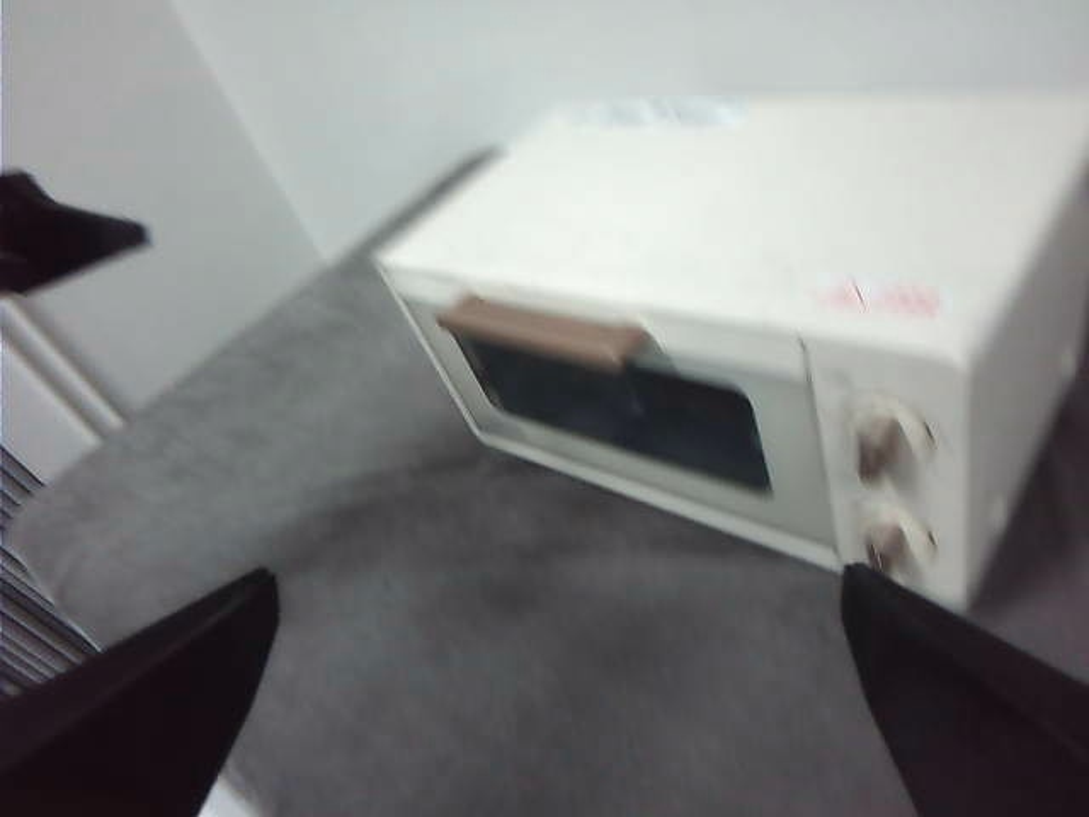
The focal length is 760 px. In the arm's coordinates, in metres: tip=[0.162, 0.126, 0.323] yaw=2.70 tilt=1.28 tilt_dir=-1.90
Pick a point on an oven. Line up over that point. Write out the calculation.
Oven: pixel (766, 206)
Where the gripper would land: below the picture
Gap right in the picture ≈ 0.074 m
Gap up in the picture ≈ 0.288 m
Picture right, in the arm's axes = (cos(yaw), sin(yaw)) = (cos(2.70), sin(2.70)) = (-0.904, 0.427)
Picture up, in the arm's axes = (-sin(yaw), cos(yaw)) = (-0.427, -0.904)
Move = gap right × picture right + gap up × picture up = 0.074 × (-0.904, 0.427) + 0.288 × (-0.427, -0.904) = (-0.190, -0.229) m
Target = tip + move = (0.162, 0.126) + (-0.190, -0.229) = (-0.028, -0.103) m
Length of the move = √((-0.190)² + (-0.229)²) = 0.298 m
Lined up already (within 0.02 m)? 0.298 ≥ 0.02, so no
